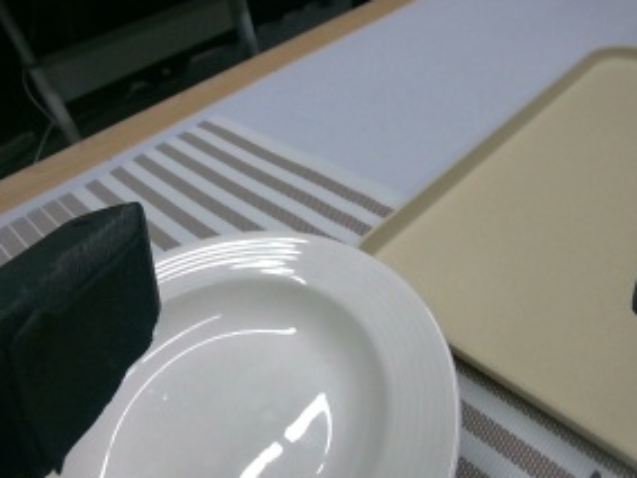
farther from camera: the plate at (256, 380) or the spot at (499, 59)? Answer in a sentence.
That's the spot at (499, 59).

If I'm looking through this camera, how far away is the tray at (606, 223)? No need to be exact. Tell me briefly.
291 mm, roughly.

If I'm looking through this camera, how far away is the spot at (115, 158)? No need to be exact. Answer in a sentence.
Its depth is about 450 mm.

How far off is the plate at (256, 380) from the tray at (606, 223)? No need to be exact. Tell me briefly.
Around 231 mm.

Does the spot at (451, 158) lie beyond 170 mm of the camera? (Y/N)
Y

Would you say the spot at (492, 467) sits under 100 mm away from the camera? (Y/N)
N

